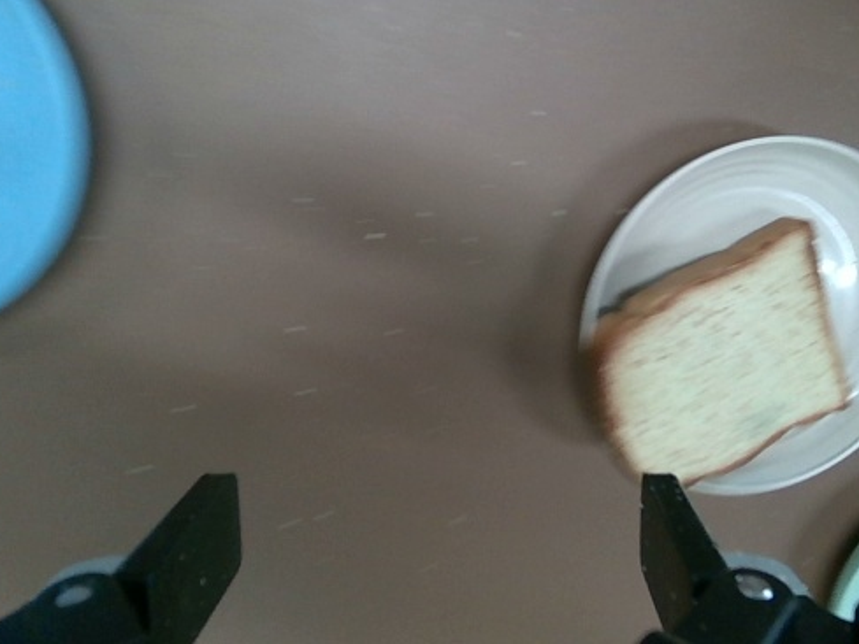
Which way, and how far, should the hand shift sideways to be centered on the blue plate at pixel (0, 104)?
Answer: left: 8.1 inches
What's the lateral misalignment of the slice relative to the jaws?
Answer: right: 5.1 inches
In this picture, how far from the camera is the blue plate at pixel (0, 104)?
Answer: 11.8 inches
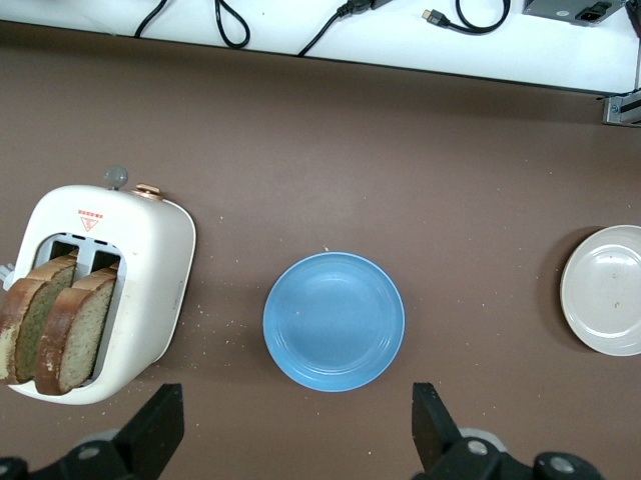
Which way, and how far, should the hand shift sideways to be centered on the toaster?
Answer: left: 7.0 inches
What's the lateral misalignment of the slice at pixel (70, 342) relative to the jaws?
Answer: left: 8.2 inches
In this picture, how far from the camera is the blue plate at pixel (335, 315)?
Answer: 22.1 inches
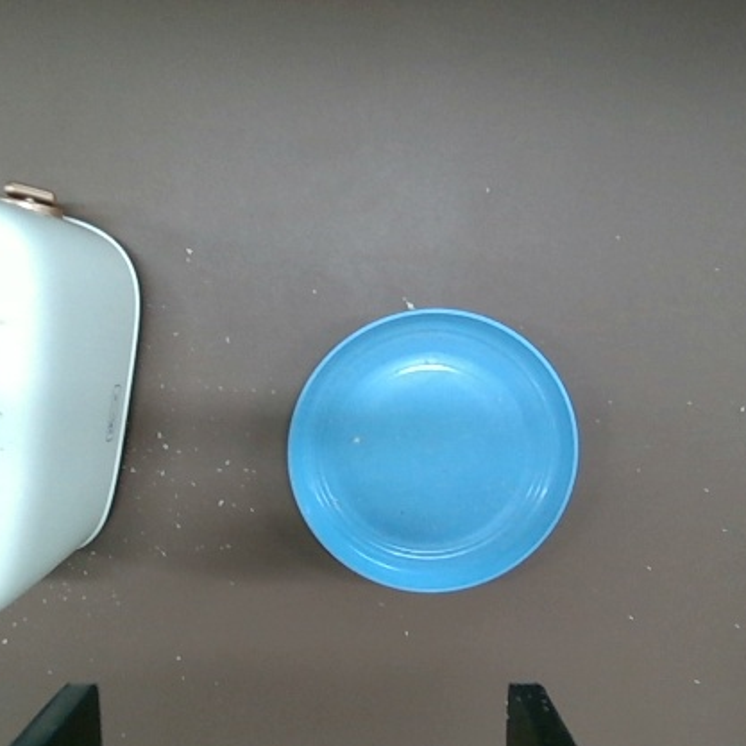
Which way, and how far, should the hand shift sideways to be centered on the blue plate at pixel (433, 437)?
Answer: right: 2.7 inches
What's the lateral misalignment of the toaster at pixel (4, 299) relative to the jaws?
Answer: left: 5.9 inches
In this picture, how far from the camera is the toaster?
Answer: 12.5 inches
